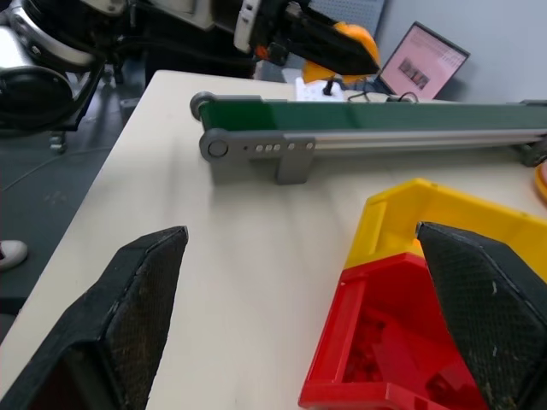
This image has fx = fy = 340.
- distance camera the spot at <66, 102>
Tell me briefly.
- Maybe 12.5 inches.
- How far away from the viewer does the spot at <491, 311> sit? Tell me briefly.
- The depth is 2.7 inches.
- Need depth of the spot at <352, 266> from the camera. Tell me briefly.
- The camera is 11.3 inches from the spot at <352, 266>.
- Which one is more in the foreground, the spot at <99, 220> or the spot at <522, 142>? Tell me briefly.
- Should be the spot at <99, 220>.
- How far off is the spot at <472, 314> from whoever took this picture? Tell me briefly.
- Looks like 3.0 inches.
